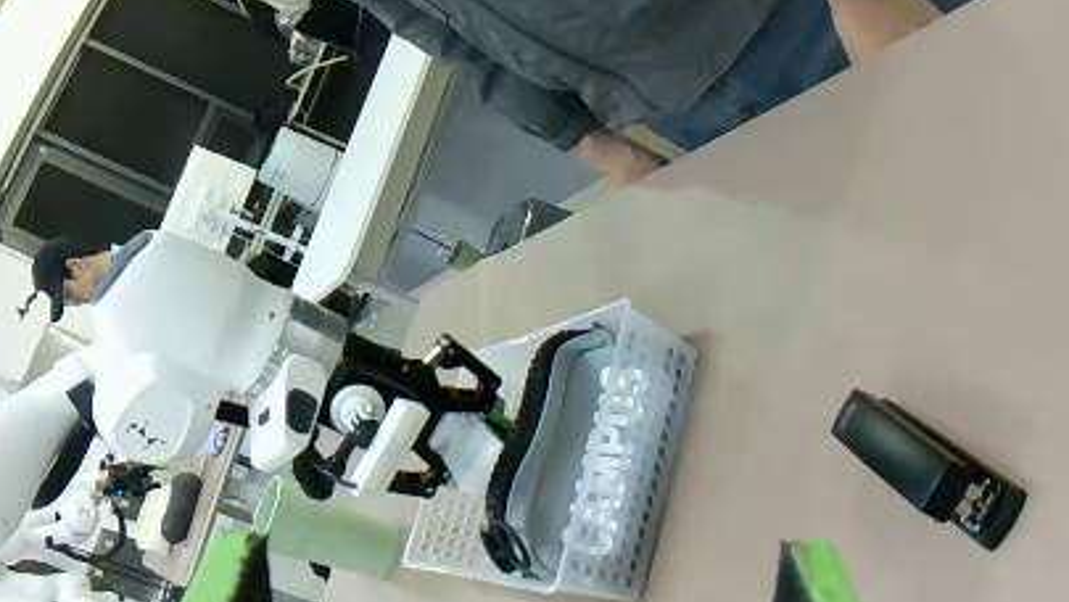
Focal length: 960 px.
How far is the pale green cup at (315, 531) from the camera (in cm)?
106.2
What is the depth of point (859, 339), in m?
0.539
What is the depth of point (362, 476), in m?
0.668
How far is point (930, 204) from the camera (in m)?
0.525
